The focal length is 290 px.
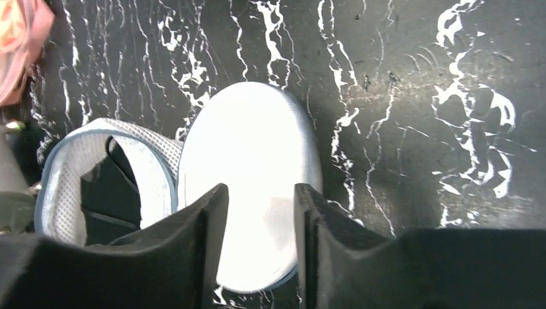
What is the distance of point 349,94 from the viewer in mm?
255

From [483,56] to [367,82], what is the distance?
84 mm

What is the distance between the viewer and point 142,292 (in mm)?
54

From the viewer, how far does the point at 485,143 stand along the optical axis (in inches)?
8.41

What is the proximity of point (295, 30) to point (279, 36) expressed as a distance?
0.054ft

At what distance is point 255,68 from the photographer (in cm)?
29.4

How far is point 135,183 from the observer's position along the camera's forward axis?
0.949 feet

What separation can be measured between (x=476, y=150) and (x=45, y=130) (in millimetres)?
591

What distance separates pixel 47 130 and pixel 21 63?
0.114 meters

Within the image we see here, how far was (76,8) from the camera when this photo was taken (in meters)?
0.411

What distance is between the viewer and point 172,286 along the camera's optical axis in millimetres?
62

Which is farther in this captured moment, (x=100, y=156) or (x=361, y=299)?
(x=100, y=156)

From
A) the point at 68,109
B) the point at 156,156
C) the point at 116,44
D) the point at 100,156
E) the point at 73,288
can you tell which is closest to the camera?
the point at 73,288

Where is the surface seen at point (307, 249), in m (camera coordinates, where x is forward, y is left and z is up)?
(0.092, -0.011, -0.030)

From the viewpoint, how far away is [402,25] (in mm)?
232

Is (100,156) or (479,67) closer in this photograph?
(479,67)

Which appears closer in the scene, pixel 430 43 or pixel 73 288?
pixel 73 288

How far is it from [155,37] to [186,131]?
123 mm

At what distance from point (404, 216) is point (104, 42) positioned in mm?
427

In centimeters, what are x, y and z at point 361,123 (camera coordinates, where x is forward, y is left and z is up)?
(25.3, -7.9, 2.8)

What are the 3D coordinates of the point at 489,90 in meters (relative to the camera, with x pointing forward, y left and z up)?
(0.210, -0.161, 0.048)

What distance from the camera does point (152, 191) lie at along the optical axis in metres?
0.277

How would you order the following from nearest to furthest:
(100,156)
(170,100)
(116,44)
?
1. (100,156)
2. (170,100)
3. (116,44)
